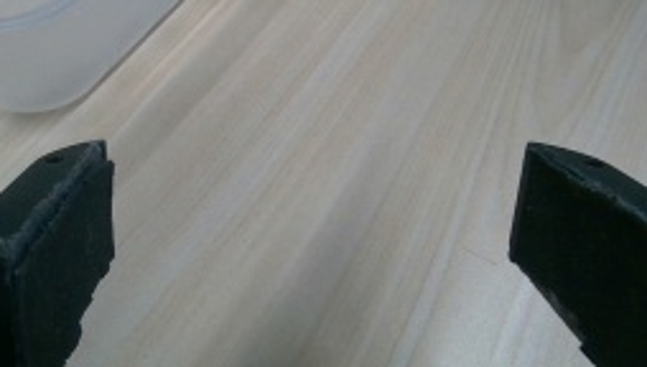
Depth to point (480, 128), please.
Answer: 0.198m
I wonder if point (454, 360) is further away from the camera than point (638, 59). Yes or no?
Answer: No
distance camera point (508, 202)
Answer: 0.186m
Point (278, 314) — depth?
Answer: 0.155m
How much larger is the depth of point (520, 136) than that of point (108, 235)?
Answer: 0.110m
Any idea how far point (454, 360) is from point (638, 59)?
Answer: 0.149m
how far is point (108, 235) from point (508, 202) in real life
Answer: 0.136m
